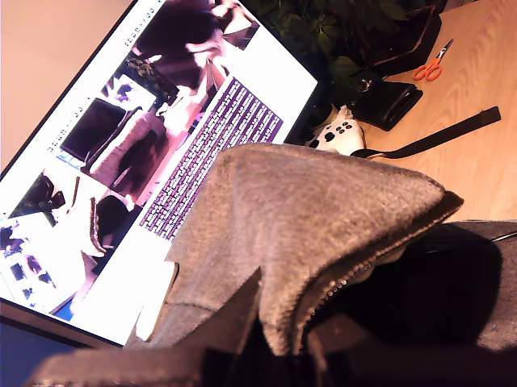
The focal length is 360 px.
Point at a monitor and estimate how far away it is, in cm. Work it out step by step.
Pixel: (189, 81)
Edges: (12, 319), (253, 16)
Size in the image = √((253 - 12)² + (319 - 16)²) = 387 px
Actual size ≈ 55.5 cm
Depth = focal length · actual size / size in the image = 360 · 55.5 / 387 = 51.6 cm
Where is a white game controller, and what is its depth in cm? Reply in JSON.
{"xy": [342, 136], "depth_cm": 67.1}
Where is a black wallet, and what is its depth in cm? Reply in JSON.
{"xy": [381, 105], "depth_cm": 66.9}
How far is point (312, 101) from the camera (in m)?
0.668
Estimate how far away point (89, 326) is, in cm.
50.7
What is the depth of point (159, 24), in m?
0.526
